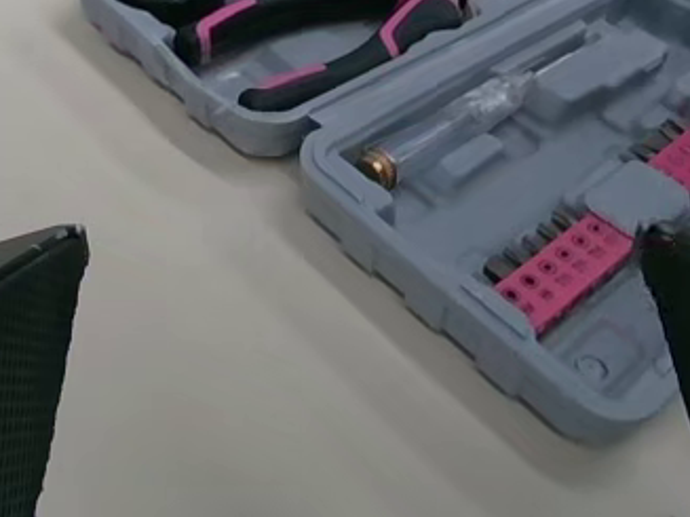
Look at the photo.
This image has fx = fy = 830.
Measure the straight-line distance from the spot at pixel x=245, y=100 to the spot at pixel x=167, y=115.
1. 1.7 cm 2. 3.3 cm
2

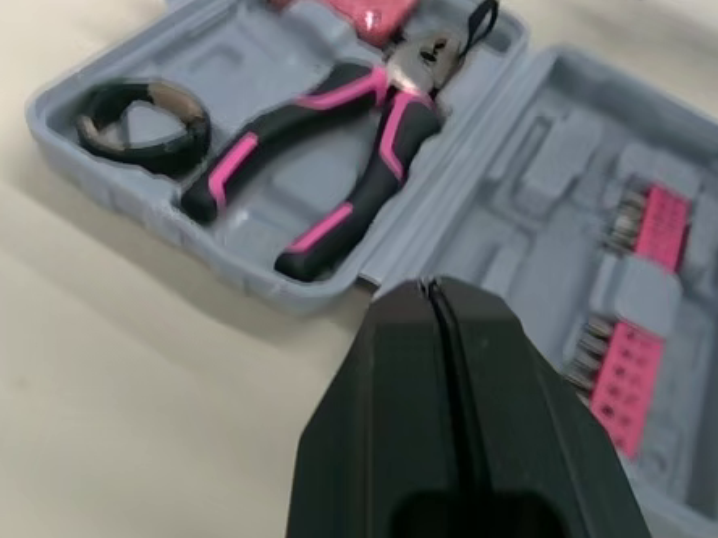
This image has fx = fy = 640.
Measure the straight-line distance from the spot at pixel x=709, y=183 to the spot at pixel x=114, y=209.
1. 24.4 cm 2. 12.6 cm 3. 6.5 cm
1

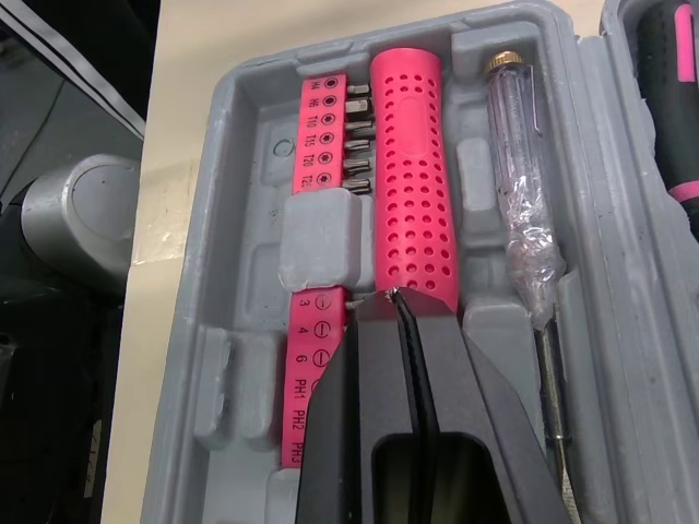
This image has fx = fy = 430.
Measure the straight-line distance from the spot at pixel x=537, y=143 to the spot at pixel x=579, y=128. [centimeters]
1.1 cm

